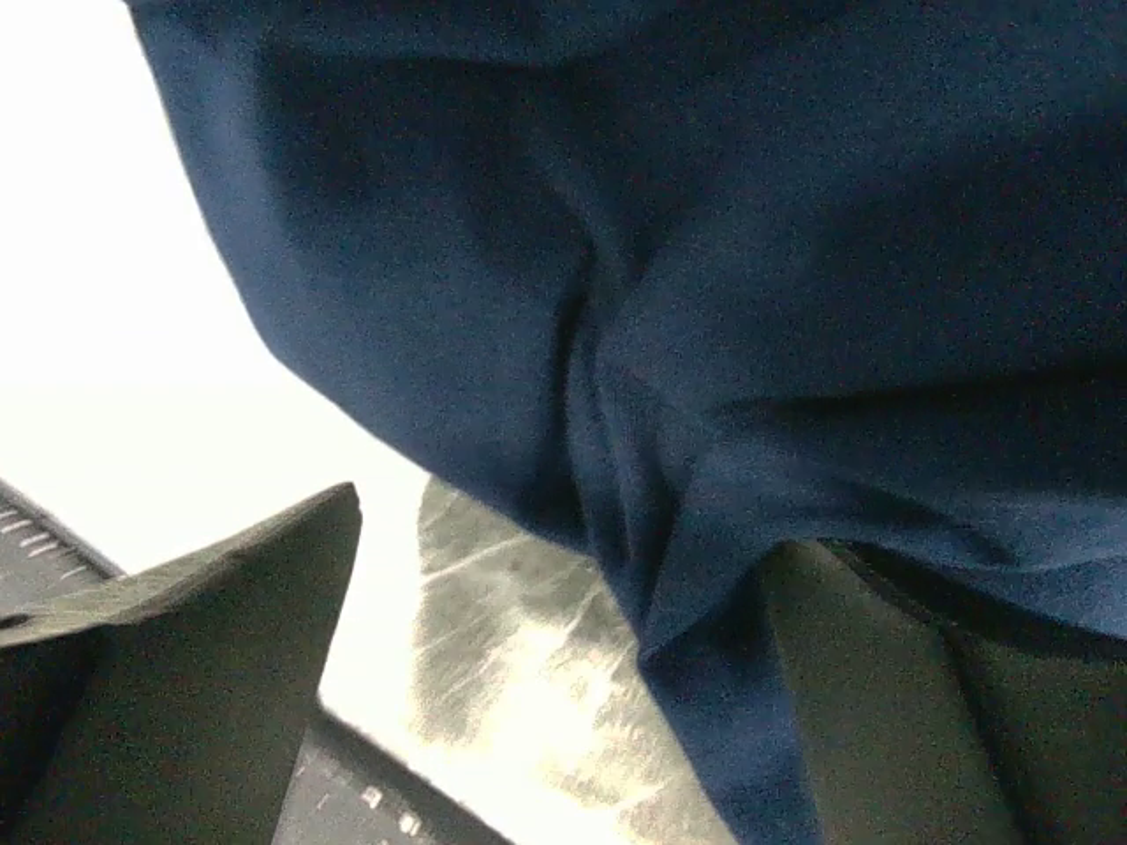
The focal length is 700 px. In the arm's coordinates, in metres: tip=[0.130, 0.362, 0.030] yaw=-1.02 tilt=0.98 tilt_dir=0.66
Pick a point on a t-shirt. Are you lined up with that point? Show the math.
T-shirt: pixel (705, 264)
Spot straight below the gripper: (561, 503)
Error right in the image ≈ 0.033 m
Error up in the image ≈ 0.046 m
Image right, in the arm's axes = (cos(yaw), sin(yaw)) = (cos(-1.02), sin(-1.02)) = (0.523, -0.852)
Image up, in the arm's axes = (-sin(yaw), cos(yaw)) = (0.852, 0.523)
Move = error right × image right + error up × image up = 0.033 × (0.523, -0.852) + 0.046 × (0.852, 0.523) = (0.056, -0.004) m
Target = tip + move = (0.130, 0.362) + (0.056, -0.004) = (0.186, 0.358) m
Distance to move = √(0.056² + (-0.004)²) = 0.056 m
Lined up (within 0.02 m)? 0.056 ≥ 0.02, so no
